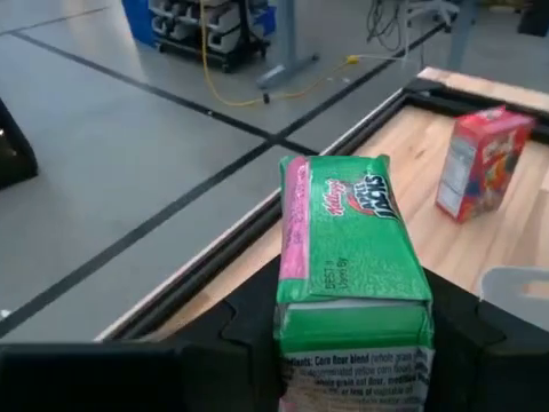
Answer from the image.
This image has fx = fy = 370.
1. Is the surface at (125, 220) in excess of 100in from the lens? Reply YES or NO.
NO
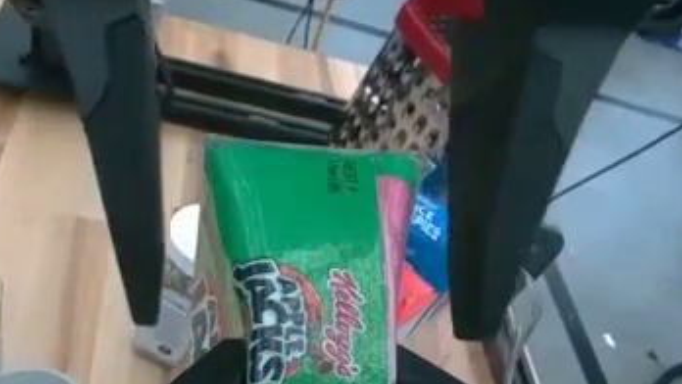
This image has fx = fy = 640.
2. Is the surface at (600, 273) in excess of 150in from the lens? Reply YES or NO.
NO
